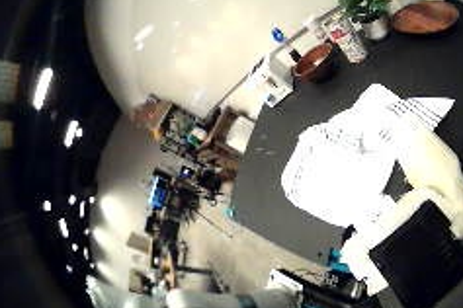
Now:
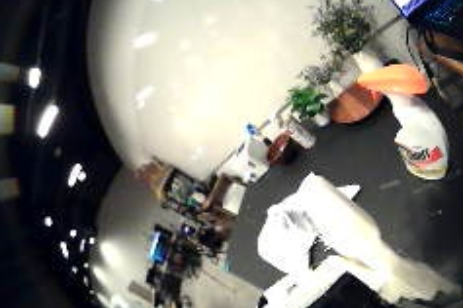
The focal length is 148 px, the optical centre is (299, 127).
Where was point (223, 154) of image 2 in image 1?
[229, 85]
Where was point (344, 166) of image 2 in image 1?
[418, 81]
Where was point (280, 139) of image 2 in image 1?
[315, 52]
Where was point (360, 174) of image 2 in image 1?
[446, 88]
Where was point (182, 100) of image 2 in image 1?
[187, 14]
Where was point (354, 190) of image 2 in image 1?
[447, 103]
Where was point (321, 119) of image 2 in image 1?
[378, 30]
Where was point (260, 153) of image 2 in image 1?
[282, 72]
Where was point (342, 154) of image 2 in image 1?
[415, 67]
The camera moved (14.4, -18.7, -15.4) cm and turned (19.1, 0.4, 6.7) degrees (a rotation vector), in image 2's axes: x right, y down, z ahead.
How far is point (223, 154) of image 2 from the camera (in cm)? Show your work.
In image 1: (229, 85)
Lens distortion: too large to triangulate
Depth ≈ 139.0 cm
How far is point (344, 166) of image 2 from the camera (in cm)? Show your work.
In image 1: (418, 81)
Lens distortion: too large to triangulate
Depth ≈ 48.2 cm
